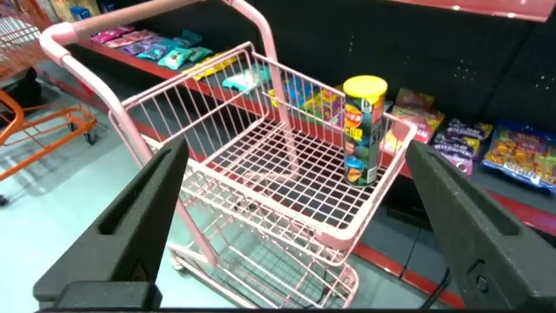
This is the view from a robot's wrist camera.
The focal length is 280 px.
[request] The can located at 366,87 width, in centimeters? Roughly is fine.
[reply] 7 cm.
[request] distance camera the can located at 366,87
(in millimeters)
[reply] 469 mm.
